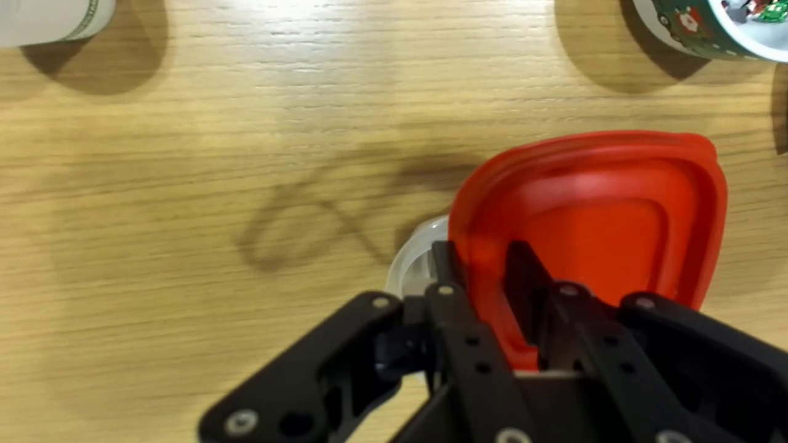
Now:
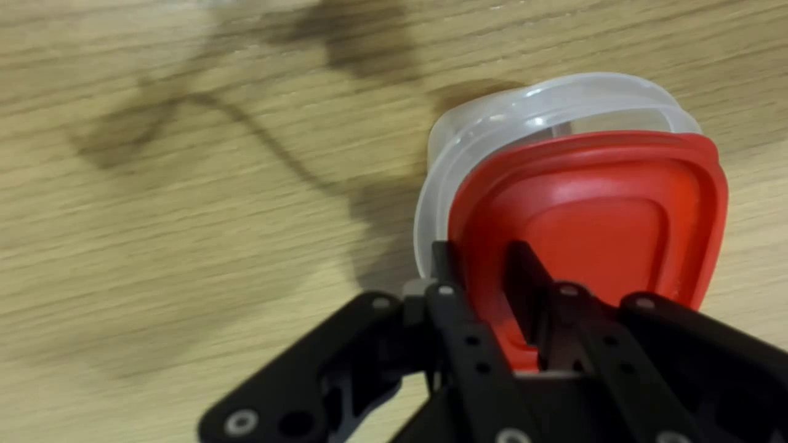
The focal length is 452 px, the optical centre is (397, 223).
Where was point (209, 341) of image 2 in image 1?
[226, 376]
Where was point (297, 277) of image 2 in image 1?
[304, 330]
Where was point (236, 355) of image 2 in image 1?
hidden
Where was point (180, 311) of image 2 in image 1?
[211, 346]
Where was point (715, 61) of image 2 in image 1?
hidden
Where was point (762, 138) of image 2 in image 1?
hidden
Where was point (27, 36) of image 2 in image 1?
[166, 144]
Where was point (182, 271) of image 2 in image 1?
[220, 312]
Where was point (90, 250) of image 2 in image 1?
[160, 287]
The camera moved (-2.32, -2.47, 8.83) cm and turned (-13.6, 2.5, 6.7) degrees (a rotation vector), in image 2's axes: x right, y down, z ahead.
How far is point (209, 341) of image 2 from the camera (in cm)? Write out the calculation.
Match in image 1: (226, 376)
Lens distortion: small
With the camera's turn undone = (226, 376) rotated by (13.6, -2.5, -6.7) degrees = (225, 284)
Parallax in y = 284 - 341 = -57 px
Pixels from centre = 284 - 223 = 61 px
Depth = (focal length × move down - pixels from centre × move ahead) / parallax = (452 × (-2.47) - 61 × 8.83) / (-57) = (-1116.44 - 538.63) / (-57) = -1655.07 / (-57) = 29.0 cm
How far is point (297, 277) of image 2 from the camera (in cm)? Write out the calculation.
Match in image 1: (304, 330)
Lens distortion: small
With the camera's turn undone = (304, 330) rotated by (13.6, -2.5, -6.7) degrees = (293, 232)
Parallax in y = 232 - 277 = -45 px
Pixels from centre = 232 - 223 = 9 px
Depth = (focal length × move down - pixels from centre × move ahead) / parallax = (452 × (-2.47) - 9 × 8.83) / (-45) = (-1116.44 - 79.47) / (-45) = -1195.91 / (-45) = 26.6 cm
